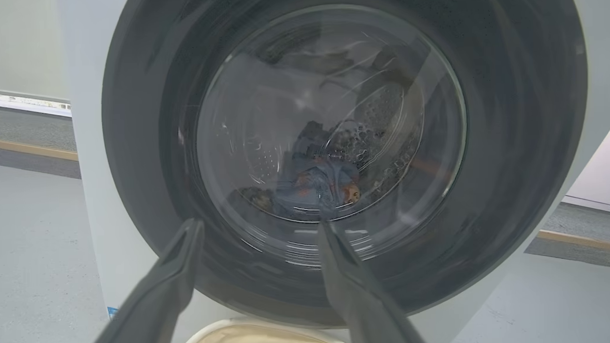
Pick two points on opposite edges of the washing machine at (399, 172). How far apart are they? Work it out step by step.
Actual span: about 59.4 cm
Edges: (81, 172), (579, 172)
Span in pixels = 579 - 81 = 498 px
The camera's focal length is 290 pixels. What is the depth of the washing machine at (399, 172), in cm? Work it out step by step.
Distance = focal length * actual span / span in pixels = 290 * 59.4 / 498 = 34.6 cm
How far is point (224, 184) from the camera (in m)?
0.389
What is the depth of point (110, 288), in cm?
48.2
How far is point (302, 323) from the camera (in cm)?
41.2
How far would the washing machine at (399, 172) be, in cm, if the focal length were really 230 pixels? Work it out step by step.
Distance = focal length * actual span / span in pixels = 230 * 59.4 / 498 = 27.4 cm
